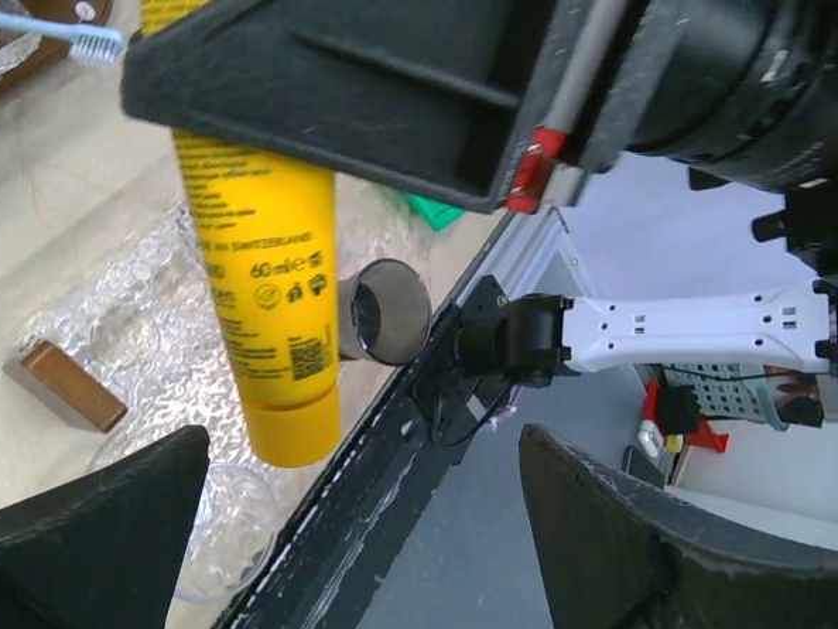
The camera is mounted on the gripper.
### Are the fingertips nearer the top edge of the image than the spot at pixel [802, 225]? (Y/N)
N

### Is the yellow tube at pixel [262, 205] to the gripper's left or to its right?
left

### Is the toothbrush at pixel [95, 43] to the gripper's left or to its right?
left

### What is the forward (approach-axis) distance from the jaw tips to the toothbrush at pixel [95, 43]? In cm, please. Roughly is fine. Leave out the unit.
19

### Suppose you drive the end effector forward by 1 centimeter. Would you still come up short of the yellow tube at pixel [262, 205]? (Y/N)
Y

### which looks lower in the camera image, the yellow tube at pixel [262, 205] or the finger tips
the finger tips

